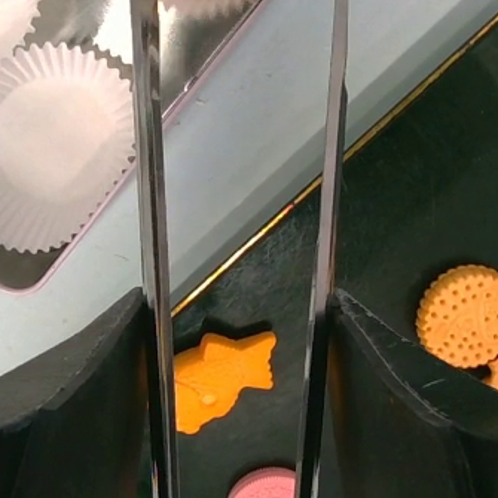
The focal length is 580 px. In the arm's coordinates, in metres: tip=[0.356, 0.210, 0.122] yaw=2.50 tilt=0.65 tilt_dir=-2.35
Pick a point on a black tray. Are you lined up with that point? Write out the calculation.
Black tray: at (458, 170)
Where the gripper would land if lowered vertically: (215, 213)
Offset right in the picture ≈ 0.105 m
Offset up in the picture ≈ 0.018 m
Picture right, in the arm's axes = (cos(yaw), sin(yaw)) = (cos(2.50), sin(2.50)) = (-0.801, 0.598)
Picture up, in the arm's axes = (-sin(yaw), cos(yaw)) = (-0.598, -0.801)
Move = offset right · picture right + offset up · picture up = 0.105 · (-0.801, 0.598) + 0.018 · (-0.598, -0.801) = (-0.095, 0.048) m
Target = tip + move = (0.356, 0.210) + (-0.095, 0.048) = (0.261, 0.258) m
Length of the move = √((-0.095)² + 0.048²) = 0.106 m
Lined up (within 0.02 m)? 0.106 ≥ 0.02, so no
